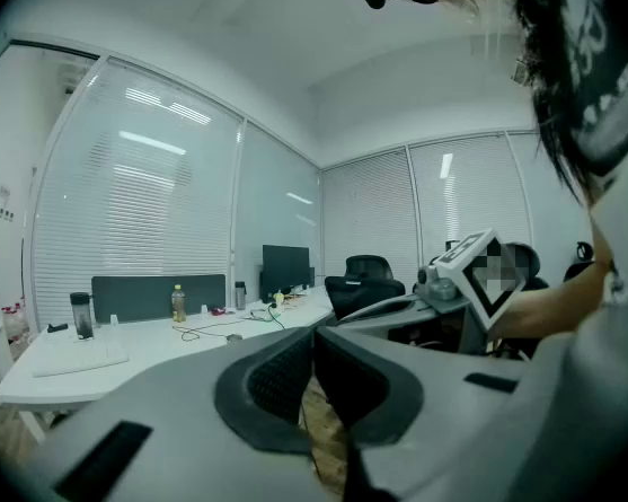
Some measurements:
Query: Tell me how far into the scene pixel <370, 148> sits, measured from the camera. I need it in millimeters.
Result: 1953 mm
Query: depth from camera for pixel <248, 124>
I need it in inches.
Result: 52.0 in
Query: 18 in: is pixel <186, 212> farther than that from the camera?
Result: Yes
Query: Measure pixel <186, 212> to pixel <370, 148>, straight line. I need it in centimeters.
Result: 218.1 cm
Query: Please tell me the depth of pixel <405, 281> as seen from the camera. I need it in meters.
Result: 1.718 m
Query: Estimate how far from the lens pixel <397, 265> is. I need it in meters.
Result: 1.774 m
